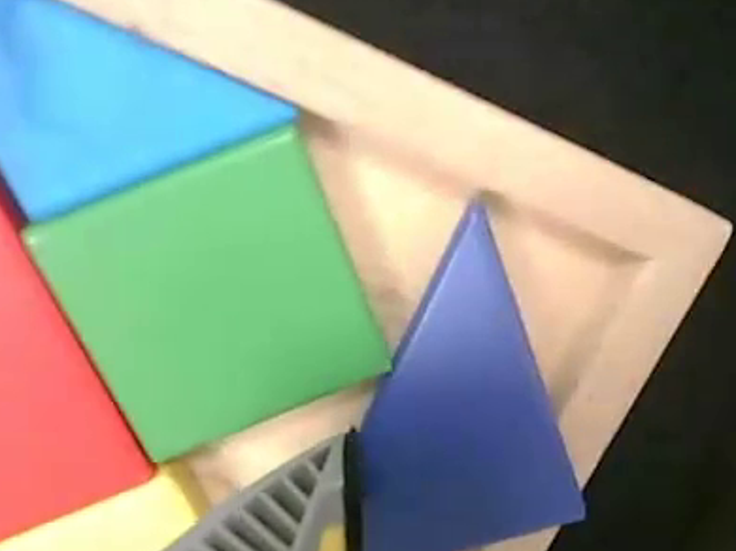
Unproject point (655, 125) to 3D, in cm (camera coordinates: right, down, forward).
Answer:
(4.1, -2.1, 12.3)

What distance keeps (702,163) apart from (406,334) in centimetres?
5.0

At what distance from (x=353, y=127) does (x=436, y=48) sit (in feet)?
0.050

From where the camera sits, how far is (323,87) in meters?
0.112

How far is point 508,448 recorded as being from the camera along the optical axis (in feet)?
0.419

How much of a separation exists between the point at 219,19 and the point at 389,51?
0.022m

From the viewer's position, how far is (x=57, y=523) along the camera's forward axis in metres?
0.124

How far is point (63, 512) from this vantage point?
12.4 cm

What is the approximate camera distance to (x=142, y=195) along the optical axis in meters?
0.110

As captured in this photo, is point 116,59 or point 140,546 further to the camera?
point 140,546

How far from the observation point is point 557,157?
119 millimetres

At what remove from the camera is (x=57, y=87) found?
0.106m

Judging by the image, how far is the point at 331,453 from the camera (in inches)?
4.81

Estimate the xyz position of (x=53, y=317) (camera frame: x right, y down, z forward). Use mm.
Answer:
(-41, 6, 115)

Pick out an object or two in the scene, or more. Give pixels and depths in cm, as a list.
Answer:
- dark blue wooden triangle (463, 427): 12.6 cm
- square wooden tray (572, 180): 12.0 cm
- light blue wooden triangle (83, 87): 10.7 cm
- green wooden square (204, 293): 11.5 cm

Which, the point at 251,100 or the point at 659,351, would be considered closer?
the point at 251,100

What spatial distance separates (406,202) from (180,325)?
1.40 inches
